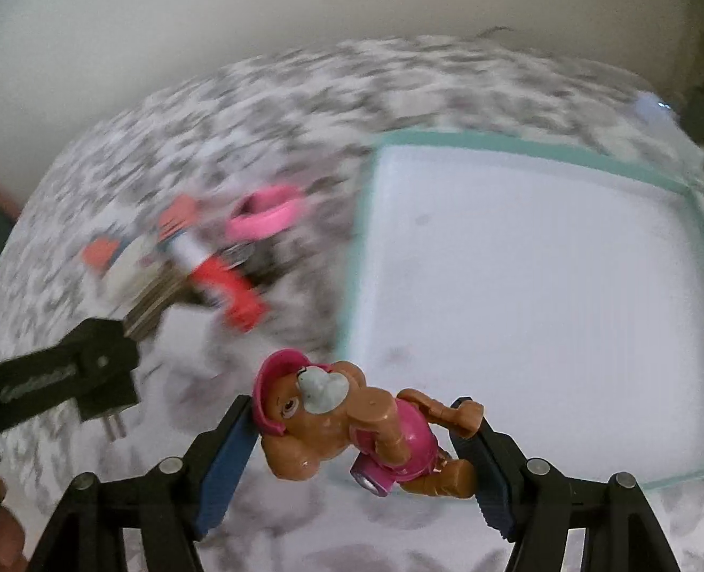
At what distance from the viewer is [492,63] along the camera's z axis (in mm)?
308

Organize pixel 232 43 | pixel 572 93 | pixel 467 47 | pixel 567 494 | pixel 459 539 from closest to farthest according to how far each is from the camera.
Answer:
pixel 567 494 → pixel 459 539 → pixel 572 93 → pixel 467 47 → pixel 232 43

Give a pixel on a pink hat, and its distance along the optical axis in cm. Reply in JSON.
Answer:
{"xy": [262, 386], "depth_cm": 9.9}

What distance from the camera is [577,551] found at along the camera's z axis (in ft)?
0.348

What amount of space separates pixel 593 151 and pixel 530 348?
21.2 centimetres

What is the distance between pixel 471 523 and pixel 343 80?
418 mm

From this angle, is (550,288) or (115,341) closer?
(115,341)

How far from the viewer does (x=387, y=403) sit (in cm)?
8.2

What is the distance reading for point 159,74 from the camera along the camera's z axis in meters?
0.464

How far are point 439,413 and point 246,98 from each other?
0.419 m

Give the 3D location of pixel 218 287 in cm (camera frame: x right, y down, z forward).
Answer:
(-8.0, 0.0, 18.7)

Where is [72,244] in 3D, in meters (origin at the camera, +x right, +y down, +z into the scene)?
(-0.368, -0.064, 0.316)

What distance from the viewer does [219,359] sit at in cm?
20.3

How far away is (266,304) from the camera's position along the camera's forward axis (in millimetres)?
215

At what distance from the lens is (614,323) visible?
160mm

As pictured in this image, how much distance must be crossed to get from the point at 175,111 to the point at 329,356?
456mm

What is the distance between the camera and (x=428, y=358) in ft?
0.579

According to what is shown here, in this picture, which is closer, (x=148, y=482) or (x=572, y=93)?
(x=148, y=482)
